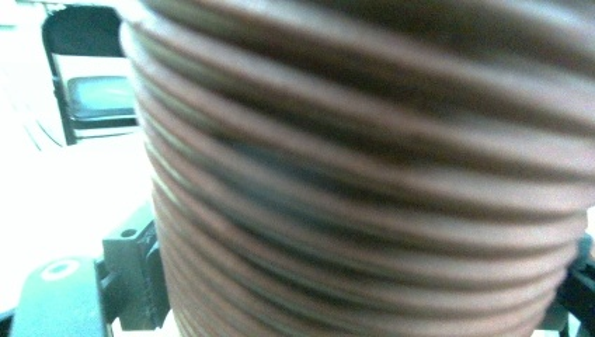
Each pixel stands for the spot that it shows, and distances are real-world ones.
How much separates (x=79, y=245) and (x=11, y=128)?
1349 millimetres

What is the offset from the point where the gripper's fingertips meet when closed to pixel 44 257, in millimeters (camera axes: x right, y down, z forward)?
(-259, 80, 184)

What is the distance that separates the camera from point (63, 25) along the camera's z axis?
845 millimetres

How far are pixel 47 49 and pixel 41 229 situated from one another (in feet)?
2.704

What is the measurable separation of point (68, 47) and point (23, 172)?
2.294 feet

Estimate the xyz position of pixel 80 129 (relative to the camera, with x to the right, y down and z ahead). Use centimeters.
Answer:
(-72.8, -13.1, 101.4)

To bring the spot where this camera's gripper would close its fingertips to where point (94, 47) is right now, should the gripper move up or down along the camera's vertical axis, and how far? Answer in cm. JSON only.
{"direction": "up", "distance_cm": 38.1}

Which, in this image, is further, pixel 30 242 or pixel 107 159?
pixel 107 159

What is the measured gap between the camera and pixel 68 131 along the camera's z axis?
40.17 inches

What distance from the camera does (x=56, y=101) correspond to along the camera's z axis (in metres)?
1.007

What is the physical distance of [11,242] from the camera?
304 millimetres

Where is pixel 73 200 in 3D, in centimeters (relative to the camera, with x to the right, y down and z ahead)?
(-27.2, 3.8, 36.7)

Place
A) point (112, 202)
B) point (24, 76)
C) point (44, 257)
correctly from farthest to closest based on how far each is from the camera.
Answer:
point (24, 76)
point (112, 202)
point (44, 257)

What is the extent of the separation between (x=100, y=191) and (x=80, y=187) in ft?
0.085

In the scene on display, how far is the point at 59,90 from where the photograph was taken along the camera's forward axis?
39.14 inches

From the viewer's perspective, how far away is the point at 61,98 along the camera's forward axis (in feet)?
3.331

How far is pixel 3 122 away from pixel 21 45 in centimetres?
32.0

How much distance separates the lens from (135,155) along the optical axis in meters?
0.467

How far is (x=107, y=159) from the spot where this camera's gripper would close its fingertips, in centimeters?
44.0

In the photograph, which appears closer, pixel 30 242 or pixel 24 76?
pixel 30 242

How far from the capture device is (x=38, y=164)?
16.01 inches

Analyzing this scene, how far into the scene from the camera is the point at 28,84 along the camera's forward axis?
1228mm

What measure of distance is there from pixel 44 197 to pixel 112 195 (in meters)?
0.073

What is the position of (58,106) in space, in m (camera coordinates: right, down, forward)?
(-0.802, -0.210, 1.011)

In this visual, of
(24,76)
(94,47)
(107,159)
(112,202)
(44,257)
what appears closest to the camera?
(44,257)
